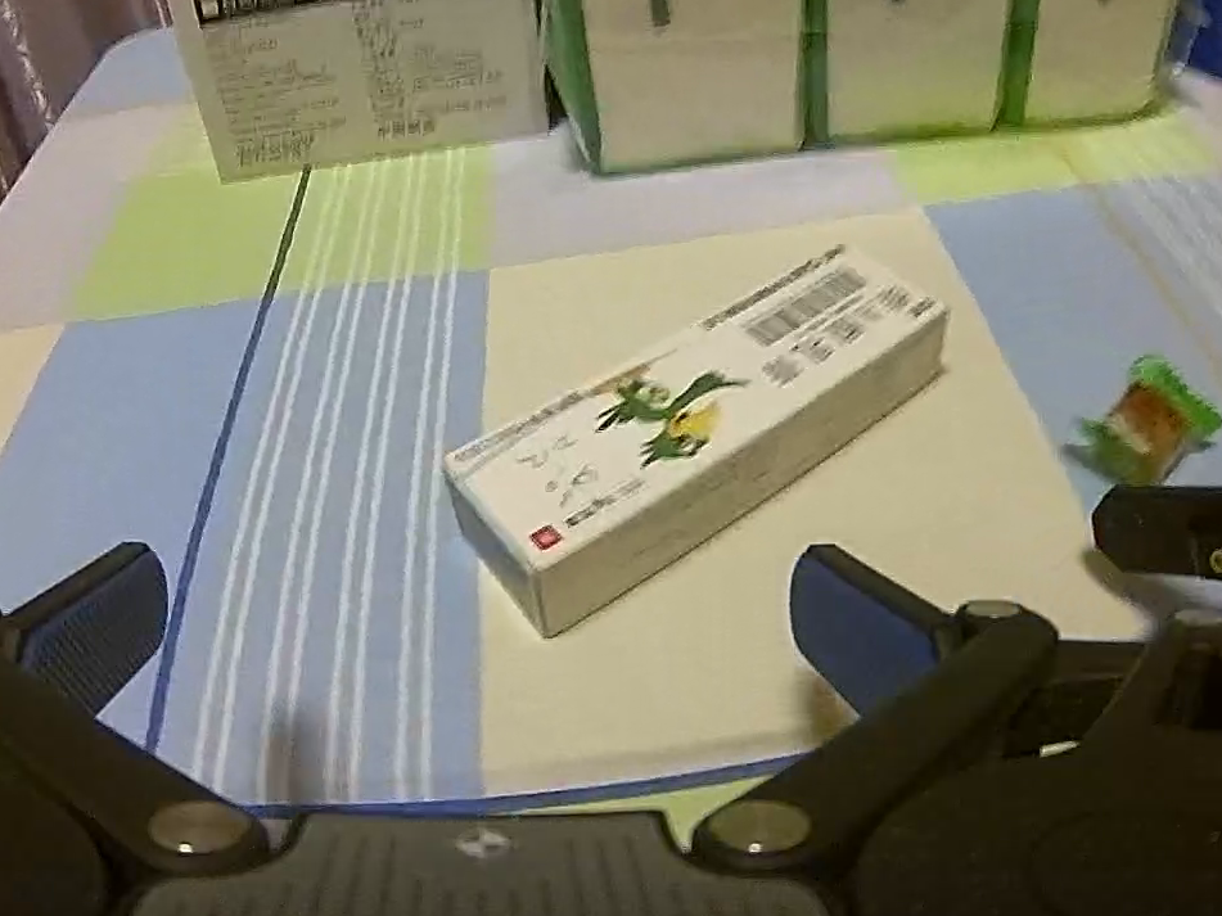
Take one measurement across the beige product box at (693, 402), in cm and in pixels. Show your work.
Real size ≈ 4.4 cm
Edge pixels: (657, 344), (757, 503)
Apparent size = √((757 − 657)² + (503 − 344)²) = 188 px
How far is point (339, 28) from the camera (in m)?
0.33
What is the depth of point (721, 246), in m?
0.29
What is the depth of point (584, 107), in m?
0.32
